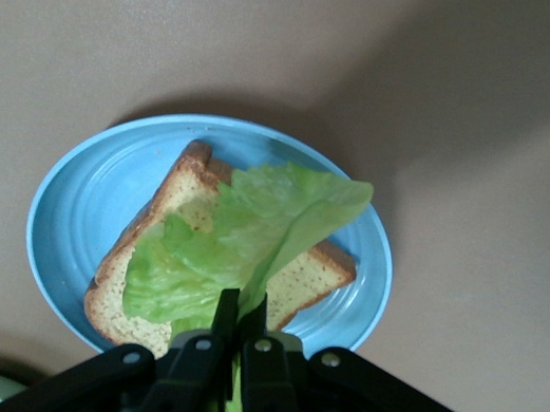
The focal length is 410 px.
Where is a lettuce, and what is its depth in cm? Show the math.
Location: (240, 248)
Endpoints: (137, 316), (331, 172)
Size in pixels = √((331 − 137)² + (316 − 172)²) = 242 px
Physical size ≈ 10.1 cm
Distance = focal length × physical size / size in pixels = 410 × 10.1 / 242 = 17.1 cm
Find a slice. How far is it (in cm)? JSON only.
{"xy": [296, 281], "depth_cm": 22.2}
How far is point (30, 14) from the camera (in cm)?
18.8
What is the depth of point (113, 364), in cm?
10.6
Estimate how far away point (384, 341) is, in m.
0.283
